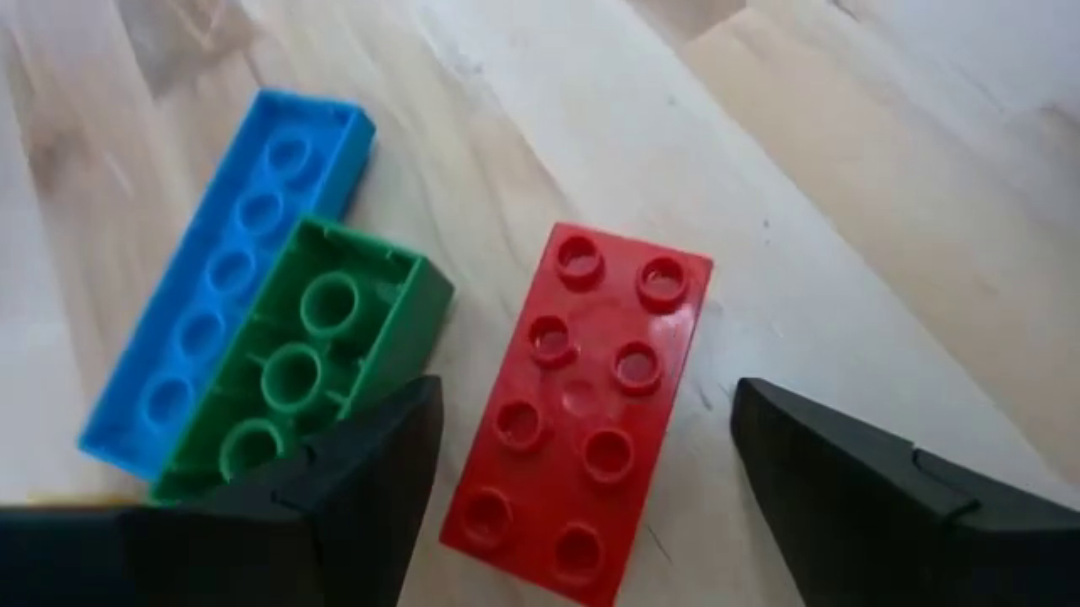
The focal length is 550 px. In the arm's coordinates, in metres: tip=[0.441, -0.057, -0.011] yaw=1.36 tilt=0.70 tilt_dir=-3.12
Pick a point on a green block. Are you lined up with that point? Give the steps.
Green block: pixel (306, 361)
Spot straight below the gripper: (593, 398)
Gap right in the picture: about -0.050 m
Gap up in the picture: about 0.005 m
Picture right, in the arm's axes = (cos(yaw), sin(yaw)) = (cos(1.36), sin(1.36)) = (0.209, 0.978)
Picture up, in the arm's axes = (-sin(yaw), cos(yaw)) = (-0.978, 0.209)
Move = gap right * picture right + gap up * picture up = -0.050 * (0.209, 0.978) + 0.005 * (-0.978, 0.209) = (-0.015, -0.048) m
Goal = tip + move = (0.441, -0.057) + (-0.015, -0.048) = (0.426, -0.105) m
Length of the move = sqrt((-0.015)^2 + (-0.048)^2) = 0.050 m
Lined up (within 0.02 m)? 0.050 >= 0.02, so no
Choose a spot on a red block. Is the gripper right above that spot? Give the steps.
Red block: pixel (583, 413)
Spot straight below the gripper: (593, 398)
Gap right in the picture: about 0.000 m
Gap up in the picture: about -0.005 m
Picture right, in the arm's axes = (cos(yaw), sin(yaw)) = (cos(1.36), sin(1.36)) = (0.209, 0.978)
Picture up, in the arm's axes = (-sin(yaw), cos(yaw)) = (-0.978, 0.209)
Move = gap right * picture right + gap up * picture up = 0.000 * (0.209, 0.978) + (-0.005) * (-0.978, 0.209) = (0.005, -0.001) m
Goal = tip + move = (0.441, -0.057) + (0.005, -0.001) = (0.446, -0.058) m
Length of the move = sqrt(0.005^2 + (-0.001)^2) = 0.005 m
Lined up (within 0.02 m)? 0.005 < 0.02, so yes
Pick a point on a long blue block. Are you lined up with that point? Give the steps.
Long blue block: pixel (228, 279)
Spot straight below the gripper: (593, 398)
Gap right in the picture: about -0.076 m
Gap up in the picture: about 0.025 m
Picture right, in the arm's axes = (cos(yaw), sin(yaw)) = (cos(1.36), sin(1.36)) = (0.209, 0.978)
Picture up, in the arm's axes = (-sin(yaw), cos(yaw)) = (-0.978, 0.209)
Move = gap right * picture right + gap up * picture up = -0.076 * (0.209, 0.978) + 0.025 * (-0.978, 0.209) = (-0.040, -0.069) m
Goal = tip + move = (0.441, -0.057) + (-0.040, -0.069) = (0.401, -0.126) m
Length of the move = sqrt((-0.040)^2 + (-0.069)^2) = 0.080 m
Lined up (within 0.02 m)? 0.080 >= 0.02, so no
